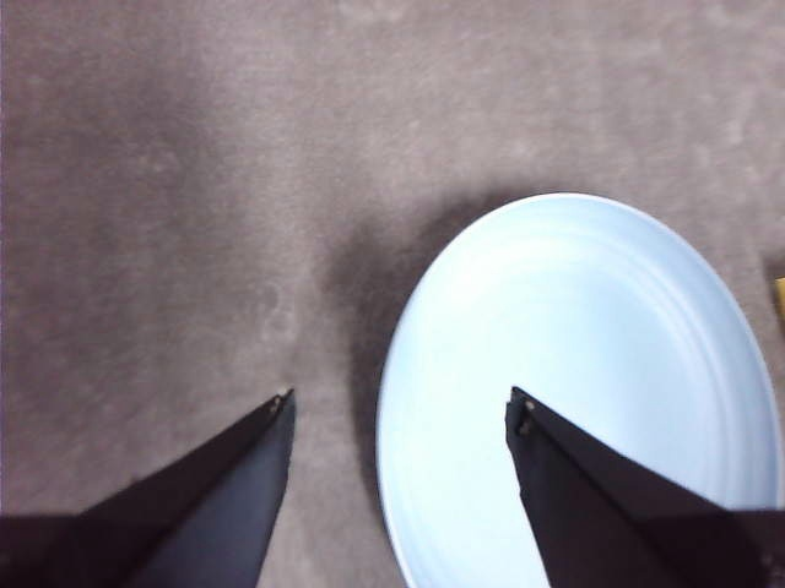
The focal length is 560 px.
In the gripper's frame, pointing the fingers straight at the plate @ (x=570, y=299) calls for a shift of 0.081m right and 0.023m down.
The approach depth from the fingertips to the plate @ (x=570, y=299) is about 0.133m.
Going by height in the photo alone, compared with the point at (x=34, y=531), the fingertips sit higher.
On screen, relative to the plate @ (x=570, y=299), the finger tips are lower.
